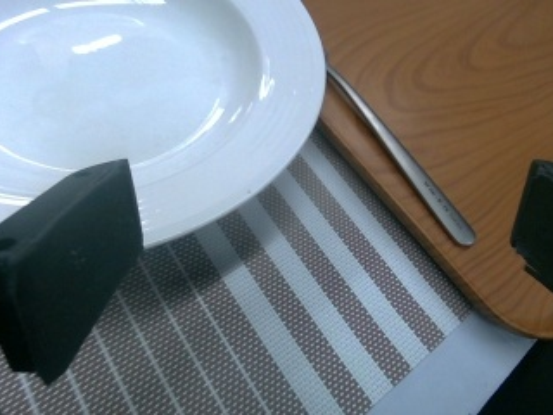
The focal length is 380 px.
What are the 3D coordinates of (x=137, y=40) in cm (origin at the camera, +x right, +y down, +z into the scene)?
(-7.6, -9.2, 21.1)

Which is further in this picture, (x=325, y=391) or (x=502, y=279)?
(x=502, y=279)

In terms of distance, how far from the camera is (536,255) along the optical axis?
0.249ft

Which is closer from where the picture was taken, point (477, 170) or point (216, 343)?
point (216, 343)

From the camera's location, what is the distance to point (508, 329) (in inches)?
6.16

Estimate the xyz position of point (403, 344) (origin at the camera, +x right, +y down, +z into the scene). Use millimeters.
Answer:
(55, 59, 158)

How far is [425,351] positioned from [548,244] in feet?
0.33

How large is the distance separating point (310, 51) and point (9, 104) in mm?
144

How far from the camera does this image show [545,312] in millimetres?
170

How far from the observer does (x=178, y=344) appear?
14.7cm

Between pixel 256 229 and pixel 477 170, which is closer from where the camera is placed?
pixel 256 229

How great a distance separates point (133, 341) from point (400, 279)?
116 mm

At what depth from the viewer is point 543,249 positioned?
0.244 feet

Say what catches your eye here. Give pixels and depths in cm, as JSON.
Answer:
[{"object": "plate", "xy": [109, 104], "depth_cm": 19.0}, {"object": "mat", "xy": [265, 319], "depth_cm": 15.6}]

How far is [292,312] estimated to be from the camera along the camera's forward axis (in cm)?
15.8

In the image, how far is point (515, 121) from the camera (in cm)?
22.6

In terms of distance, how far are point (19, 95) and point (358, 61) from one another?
0.601 feet

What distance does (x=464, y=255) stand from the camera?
0.18m
